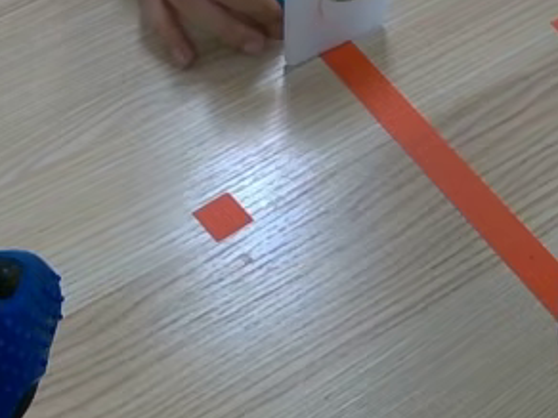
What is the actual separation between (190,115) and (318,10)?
3.13 inches

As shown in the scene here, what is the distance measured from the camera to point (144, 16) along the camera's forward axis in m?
0.401

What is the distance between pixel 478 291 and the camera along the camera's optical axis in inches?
12.78

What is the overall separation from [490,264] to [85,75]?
0.712 ft

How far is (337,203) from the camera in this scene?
345 mm

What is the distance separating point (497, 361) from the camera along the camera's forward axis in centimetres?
30.9

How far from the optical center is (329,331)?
31.4cm

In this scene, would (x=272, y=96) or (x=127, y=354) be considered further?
(x=272, y=96)

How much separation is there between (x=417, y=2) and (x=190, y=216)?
175 mm

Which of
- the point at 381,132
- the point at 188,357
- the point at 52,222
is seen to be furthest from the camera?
the point at 381,132

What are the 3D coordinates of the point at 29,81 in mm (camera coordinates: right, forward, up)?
(-126, 378, 64)

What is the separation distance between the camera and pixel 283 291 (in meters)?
0.323

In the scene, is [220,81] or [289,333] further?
[220,81]

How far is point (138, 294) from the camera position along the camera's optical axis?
0.321 m

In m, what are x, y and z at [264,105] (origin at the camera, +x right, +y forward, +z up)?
(-0.007, 0.373, 0.050)

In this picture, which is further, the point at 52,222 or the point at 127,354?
the point at 52,222

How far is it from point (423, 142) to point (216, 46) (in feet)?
0.383

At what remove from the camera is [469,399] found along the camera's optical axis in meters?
0.300

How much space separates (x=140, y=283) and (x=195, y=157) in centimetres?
6.9

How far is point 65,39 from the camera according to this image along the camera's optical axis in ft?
1.288

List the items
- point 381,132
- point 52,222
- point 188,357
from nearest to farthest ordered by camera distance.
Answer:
point 188,357, point 52,222, point 381,132

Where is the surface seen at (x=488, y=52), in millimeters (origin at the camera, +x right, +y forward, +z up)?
(106, 392, 80)

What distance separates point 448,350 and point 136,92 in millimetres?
194
